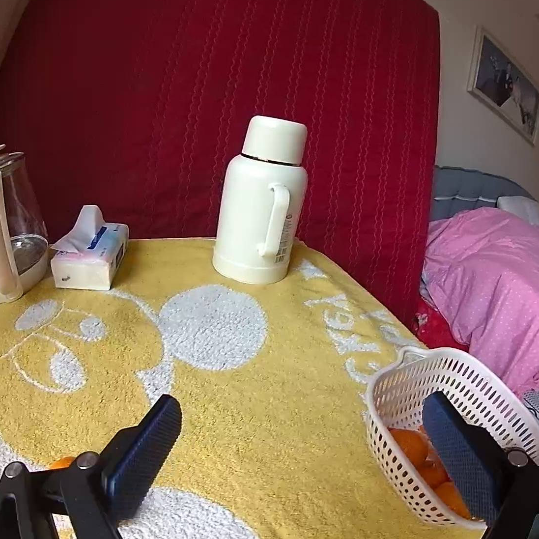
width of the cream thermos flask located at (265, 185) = 11.6 cm
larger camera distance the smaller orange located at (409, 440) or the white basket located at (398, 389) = the white basket
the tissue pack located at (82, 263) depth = 31.6 cm
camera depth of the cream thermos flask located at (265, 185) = 37.5 cm
